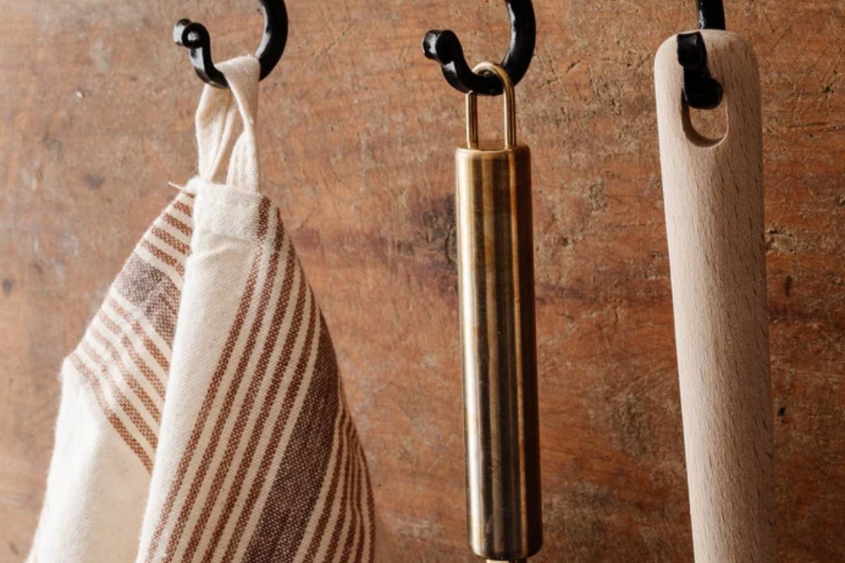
**Question:** What depth would a depth sensor at the camera report for the whisk brass handle at (499, 339)? Measure in inches.
**Answer:** Around 19.2 inches

**Question:** What's the camera's distance to the spot at pixel (656, 440)? Measure in inches.
**Answer:** Around 23.3 inches

**Question:** Taking depth into account, what's the distance between the whisk brass handle at (499, 339) and the spot at pixel (380, 134)? Measure in inches.
**Answer:** Around 6.4 inches

**Question:** distance camera the spot at pixel (835, 162)
Measure in inches.
**Answer:** Around 21.4 inches

**Question:** From this vantage point, how far off is the spot at pixel (645, 525)? Measure in inches.
**Answer:** Around 23.6 inches

**Question:** how far away is the spot at pixel (380, 134) from the camera in this shot
Measure in inches.
**Answer:** Around 24.9 inches

